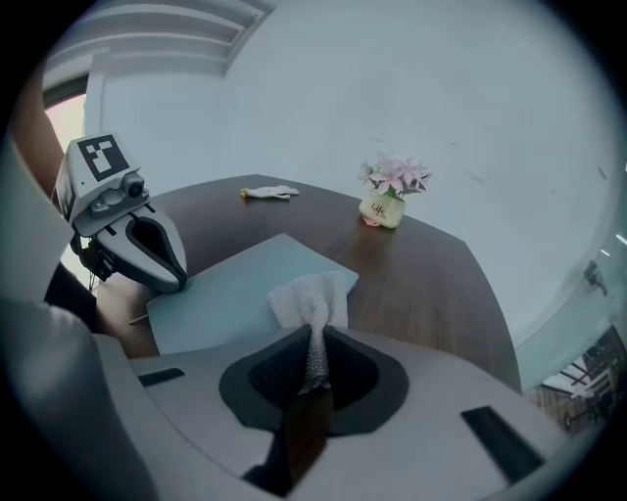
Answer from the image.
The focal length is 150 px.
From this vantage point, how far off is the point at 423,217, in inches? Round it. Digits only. 20
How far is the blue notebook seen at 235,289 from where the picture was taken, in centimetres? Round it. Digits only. 16
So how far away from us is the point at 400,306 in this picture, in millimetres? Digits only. 177
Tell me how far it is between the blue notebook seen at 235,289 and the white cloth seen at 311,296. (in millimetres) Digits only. 91
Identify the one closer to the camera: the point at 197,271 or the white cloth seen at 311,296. white cloth seen at 311,296
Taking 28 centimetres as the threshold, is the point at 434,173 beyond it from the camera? Yes
